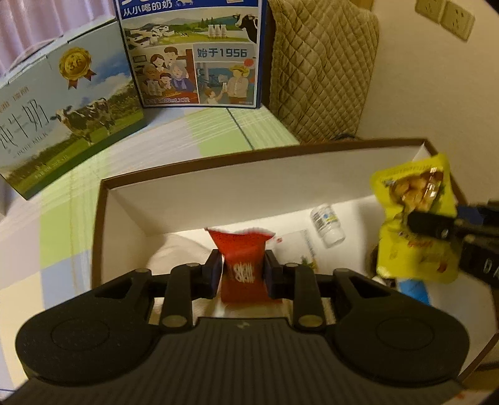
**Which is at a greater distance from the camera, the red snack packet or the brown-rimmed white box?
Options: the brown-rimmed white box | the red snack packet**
the brown-rimmed white box

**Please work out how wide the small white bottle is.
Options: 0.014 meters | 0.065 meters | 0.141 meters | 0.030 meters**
0.030 meters

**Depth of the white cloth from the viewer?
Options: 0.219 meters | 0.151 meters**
0.219 meters

